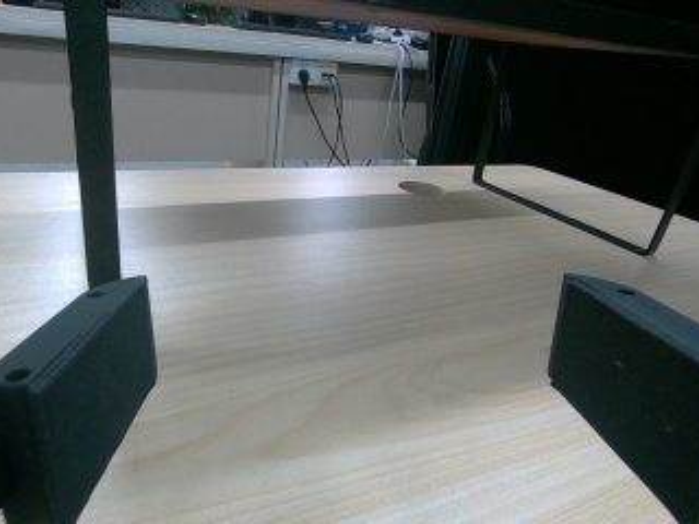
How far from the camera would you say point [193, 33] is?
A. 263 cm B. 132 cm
B.

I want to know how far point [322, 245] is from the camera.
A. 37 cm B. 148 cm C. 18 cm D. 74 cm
A.

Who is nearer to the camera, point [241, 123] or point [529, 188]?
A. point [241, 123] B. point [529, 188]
B.

